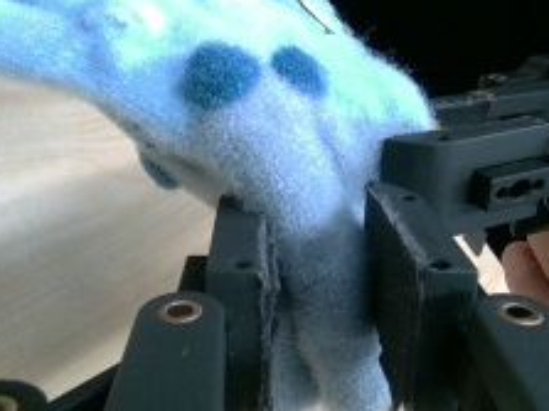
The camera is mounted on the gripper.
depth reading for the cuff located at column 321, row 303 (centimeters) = 9.0
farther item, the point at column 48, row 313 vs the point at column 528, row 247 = point at column 528, row 247
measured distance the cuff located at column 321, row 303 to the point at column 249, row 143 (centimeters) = 2.9
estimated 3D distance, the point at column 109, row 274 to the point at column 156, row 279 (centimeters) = 2.0
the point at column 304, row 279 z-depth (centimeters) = 9.0
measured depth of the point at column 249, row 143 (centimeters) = 8.6
